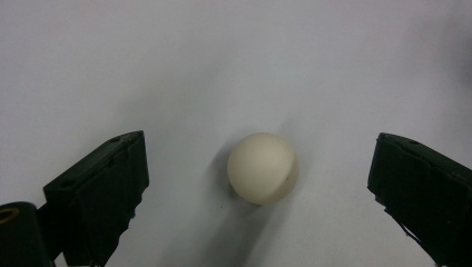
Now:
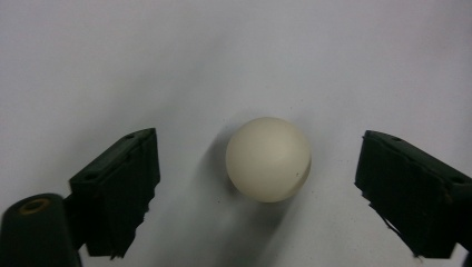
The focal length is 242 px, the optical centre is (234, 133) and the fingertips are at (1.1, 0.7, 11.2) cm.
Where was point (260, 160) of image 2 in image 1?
[256, 167]
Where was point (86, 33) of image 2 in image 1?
[103, 61]
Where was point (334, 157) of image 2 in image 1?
[321, 166]
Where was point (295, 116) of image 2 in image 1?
[286, 132]
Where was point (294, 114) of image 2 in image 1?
[285, 130]
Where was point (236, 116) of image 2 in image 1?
[235, 132]
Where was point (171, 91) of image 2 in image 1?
[177, 110]
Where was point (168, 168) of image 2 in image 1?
[174, 178]
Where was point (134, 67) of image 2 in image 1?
[143, 89]
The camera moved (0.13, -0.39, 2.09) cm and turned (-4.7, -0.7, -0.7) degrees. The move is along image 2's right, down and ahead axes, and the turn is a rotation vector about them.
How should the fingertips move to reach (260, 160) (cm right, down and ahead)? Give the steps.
In image 1: (256, 167)
Lens distortion: small
With the camera's turn undone = (256, 167) rotated by (4.7, 0.7, 0.7) degrees = (259, 147)
Disparity in y = 147 - 160 = -13 px
Pixels from centre = 147 - 133 = 14 px
Depth = (focal length * move down - pixels from centre * move ahead) / disparity = (242 * (-0.39) - 14 * 2.09) / (-13) = (-94.38 - 29.26) / (-13) = -123.64 / (-13) = 9.5 cm
Right of the camera = (x - centre x) * depth / focal length = (260 - 234) * 9.5 / 242 = 1.0 cm
Down from the camera = (y - centre y) * depth / focal length = (160 - 133) * 9.5 / 242 = 1.1 cm
From the fingertips = (right, down, depth) - fingertips = (1.0, 1.1, 9.5) - (1.1, 0.7, 11.2) = (-0.1, 0.4, -1.7) cm
If I closed now, would that point be between the fingertips? yes
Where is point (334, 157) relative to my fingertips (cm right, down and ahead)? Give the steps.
In image 1: (321, 166)
Lens distortion: small
With the camera's turn undone = (321, 166) rotated by (4.7, 0.7, 0.7) degrees = (323, 147)
Disparity in x = 323 - 334 = -11 px
Pixels from centre = 323 - 234 = 89 px
Depth = (focal length * move right - pixels from centre * move ahead) / disparity = (242 * 0.13 - 89 * 2.09) / (-11) = (31.46 - 186.01) / (-11) = -154.55 / (-11) = 14.1 cm
Right of the camera = (x - centre x) * depth / focal length = (334 - 234) * 14.1 / 242 = 5.8 cm
Down from the camera = (y - centre y) * depth / focal length = (157 - 133) * 14.1 / 242 = 1.4 cm
From the fingertips = (right, down, depth) - fingertips = (5.8, 1.4, 14.1) - (1.1, 0.7, 11.2) = (4.7, 0.7, 2.9) cm
If I closed now, would that point be between the fingertips? no
